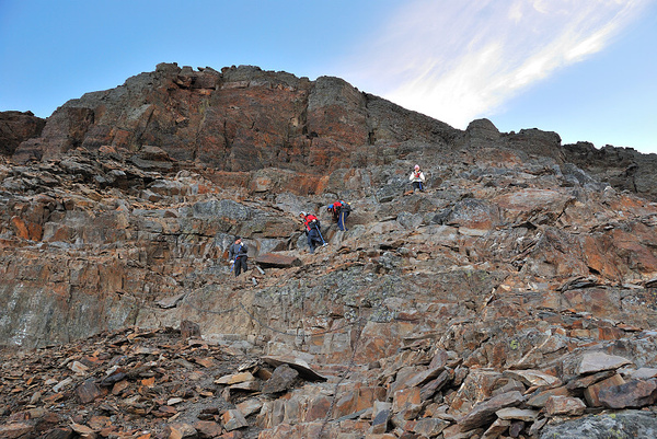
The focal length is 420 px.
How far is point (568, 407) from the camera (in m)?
3.510
